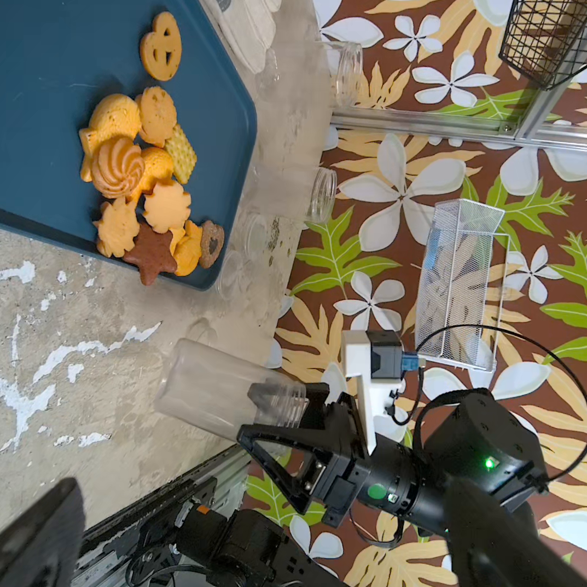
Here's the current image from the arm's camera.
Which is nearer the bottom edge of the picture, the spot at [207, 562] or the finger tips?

The spot at [207, 562]

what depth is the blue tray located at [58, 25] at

About 220 mm

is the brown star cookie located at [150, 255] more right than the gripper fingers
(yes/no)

No

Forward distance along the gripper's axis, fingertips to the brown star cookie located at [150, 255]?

About 233 mm

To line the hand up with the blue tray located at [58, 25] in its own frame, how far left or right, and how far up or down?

124 mm left and 123 mm up

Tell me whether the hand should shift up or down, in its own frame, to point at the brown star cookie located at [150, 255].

Down

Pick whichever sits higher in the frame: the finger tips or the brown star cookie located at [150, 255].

The brown star cookie located at [150, 255]

